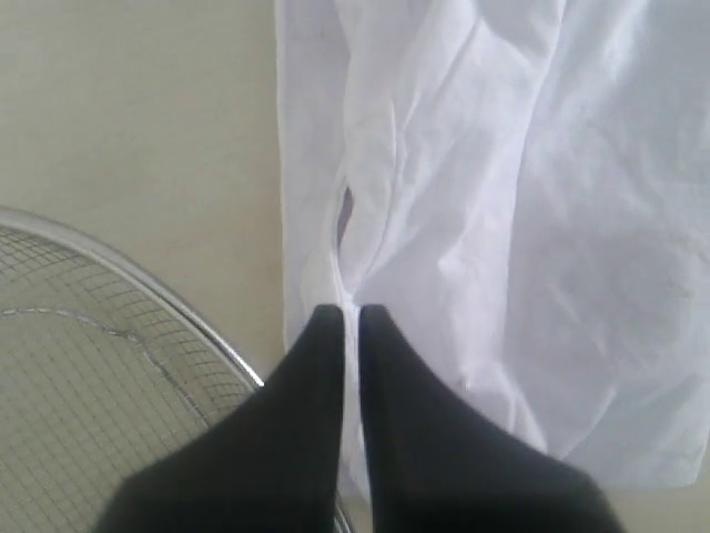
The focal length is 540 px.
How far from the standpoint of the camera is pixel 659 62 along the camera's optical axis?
27.9 cm

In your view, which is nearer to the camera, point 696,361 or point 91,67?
point 91,67

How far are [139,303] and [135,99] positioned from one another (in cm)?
9.2

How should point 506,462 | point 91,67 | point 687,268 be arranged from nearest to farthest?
point 506,462 → point 91,67 → point 687,268

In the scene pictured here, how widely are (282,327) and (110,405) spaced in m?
0.086

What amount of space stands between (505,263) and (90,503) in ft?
0.747

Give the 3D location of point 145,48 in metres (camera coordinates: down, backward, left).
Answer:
(-0.087, -0.247, 0.093)

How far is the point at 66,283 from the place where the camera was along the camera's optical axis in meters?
0.257

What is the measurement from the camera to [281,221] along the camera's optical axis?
0.260 metres

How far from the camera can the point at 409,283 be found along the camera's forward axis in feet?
0.816

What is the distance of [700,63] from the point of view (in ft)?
0.927

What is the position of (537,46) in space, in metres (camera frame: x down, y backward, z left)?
(-0.093, -0.261, -0.087)

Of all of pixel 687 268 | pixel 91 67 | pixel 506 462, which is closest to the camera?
pixel 506 462

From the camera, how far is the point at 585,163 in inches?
10.95

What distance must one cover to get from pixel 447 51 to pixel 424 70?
0.54 inches

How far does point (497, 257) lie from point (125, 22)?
203mm

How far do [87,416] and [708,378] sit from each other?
0.317 m

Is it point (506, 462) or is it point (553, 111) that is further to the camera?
point (553, 111)

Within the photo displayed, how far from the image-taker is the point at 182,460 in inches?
2.59

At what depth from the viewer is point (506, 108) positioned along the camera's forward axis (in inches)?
10.25

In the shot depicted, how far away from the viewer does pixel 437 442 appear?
71 millimetres

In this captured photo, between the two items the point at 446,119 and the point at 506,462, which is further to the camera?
the point at 446,119

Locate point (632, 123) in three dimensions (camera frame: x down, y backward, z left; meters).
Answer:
(-0.060, -0.280, -0.142)
